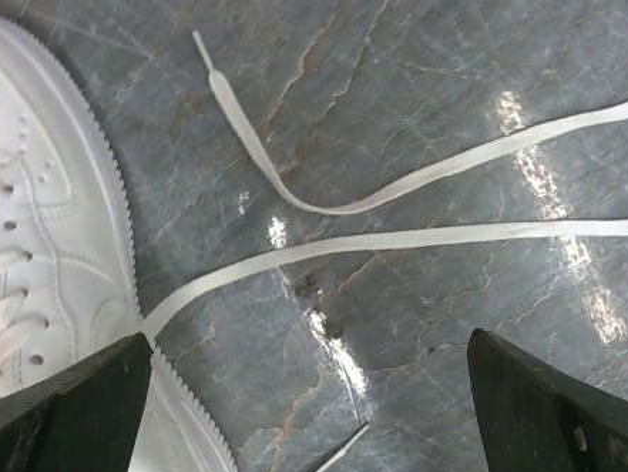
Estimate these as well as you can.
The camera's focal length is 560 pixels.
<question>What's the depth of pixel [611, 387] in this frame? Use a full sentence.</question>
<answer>Pixel [611, 387] sits 11.2 inches from the camera.</answer>
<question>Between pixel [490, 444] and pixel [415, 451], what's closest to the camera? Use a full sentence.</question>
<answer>Weighing pixel [490, 444] against pixel [415, 451] for camera distance, the nearer is pixel [490, 444].</answer>
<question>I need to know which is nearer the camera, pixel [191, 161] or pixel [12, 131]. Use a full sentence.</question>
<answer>Comparing how far pixel [191, 161] and pixel [12, 131] are from the camera, the nearer is pixel [12, 131].</answer>
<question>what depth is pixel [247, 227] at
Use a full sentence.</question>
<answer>The depth of pixel [247, 227] is 10.9 inches.</answer>
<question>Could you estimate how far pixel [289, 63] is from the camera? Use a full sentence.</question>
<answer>From the viewpoint of this photo, pixel [289, 63] is 10.4 inches away.</answer>
